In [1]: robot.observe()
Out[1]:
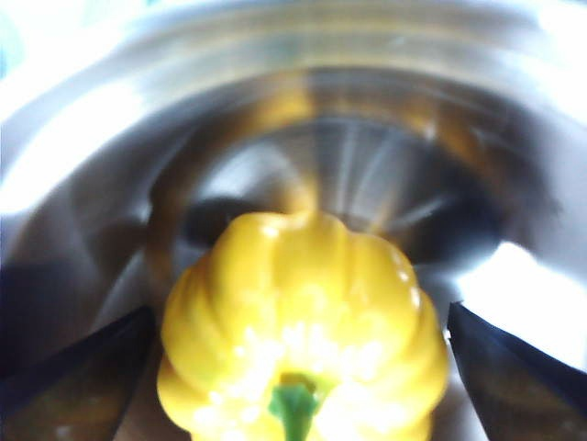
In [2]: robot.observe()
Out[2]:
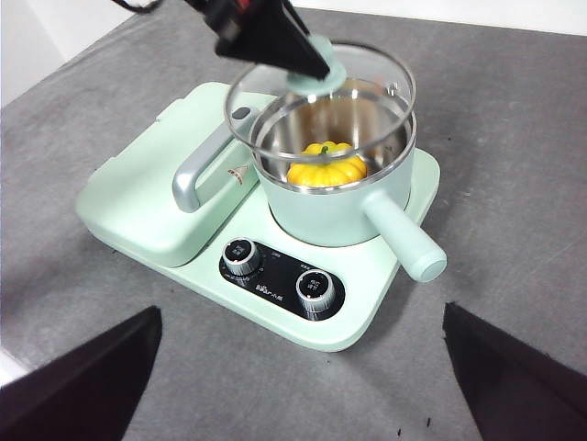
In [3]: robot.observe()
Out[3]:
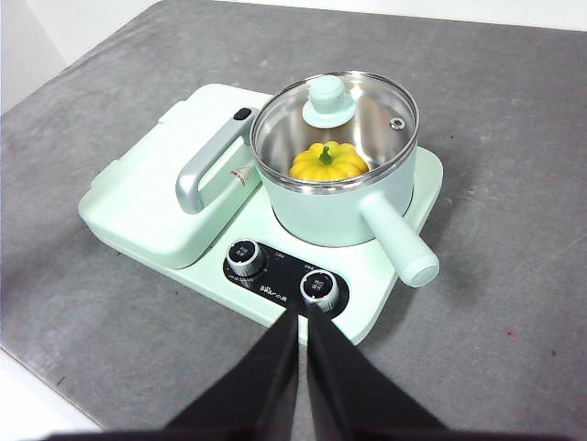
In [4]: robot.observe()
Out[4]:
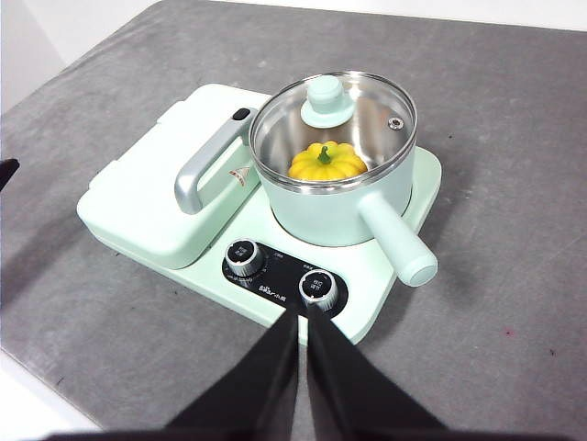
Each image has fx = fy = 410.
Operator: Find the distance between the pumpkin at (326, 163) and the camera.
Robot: 40 cm
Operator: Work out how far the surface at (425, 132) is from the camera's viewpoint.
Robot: 56 cm
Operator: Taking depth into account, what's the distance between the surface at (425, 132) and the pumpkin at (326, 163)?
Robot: 23 cm
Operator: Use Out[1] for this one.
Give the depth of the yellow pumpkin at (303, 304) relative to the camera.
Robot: 9 cm
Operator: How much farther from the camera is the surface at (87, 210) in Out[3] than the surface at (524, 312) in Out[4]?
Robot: 6 cm
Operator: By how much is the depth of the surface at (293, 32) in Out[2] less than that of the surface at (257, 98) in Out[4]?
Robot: 19 cm
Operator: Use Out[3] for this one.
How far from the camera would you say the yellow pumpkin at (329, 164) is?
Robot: 39 cm
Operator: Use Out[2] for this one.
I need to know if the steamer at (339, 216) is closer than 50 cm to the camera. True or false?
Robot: true
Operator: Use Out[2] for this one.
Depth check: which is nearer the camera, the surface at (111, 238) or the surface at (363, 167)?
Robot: the surface at (363, 167)
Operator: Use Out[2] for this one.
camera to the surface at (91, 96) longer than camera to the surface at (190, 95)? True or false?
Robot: true
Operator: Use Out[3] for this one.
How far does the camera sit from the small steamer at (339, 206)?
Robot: 35 cm
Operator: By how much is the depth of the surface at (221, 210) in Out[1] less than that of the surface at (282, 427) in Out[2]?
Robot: 24 cm
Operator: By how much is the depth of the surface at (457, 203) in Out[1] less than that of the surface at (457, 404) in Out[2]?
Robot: 23 cm
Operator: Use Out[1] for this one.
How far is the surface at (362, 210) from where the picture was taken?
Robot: 12 cm
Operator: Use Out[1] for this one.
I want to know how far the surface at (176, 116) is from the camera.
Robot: 12 cm
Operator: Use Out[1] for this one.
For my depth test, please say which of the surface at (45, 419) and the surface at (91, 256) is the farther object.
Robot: the surface at (91, 256)
